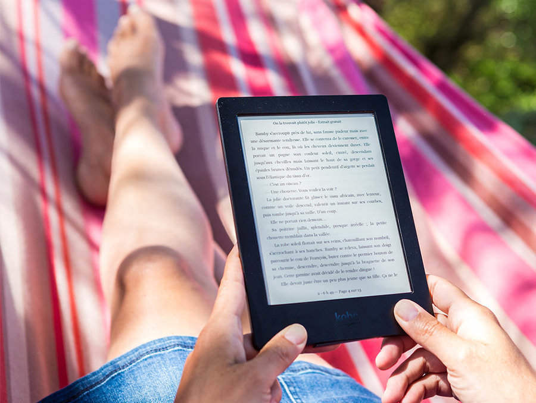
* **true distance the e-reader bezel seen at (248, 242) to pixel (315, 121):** 9.5 cm
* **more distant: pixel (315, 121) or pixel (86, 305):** pixel (86, 305)
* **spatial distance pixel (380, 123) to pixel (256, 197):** 10.0 cm
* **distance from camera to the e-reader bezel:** 48.7 cm
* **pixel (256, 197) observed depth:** 49.8 cm
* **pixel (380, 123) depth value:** 53.1 cm
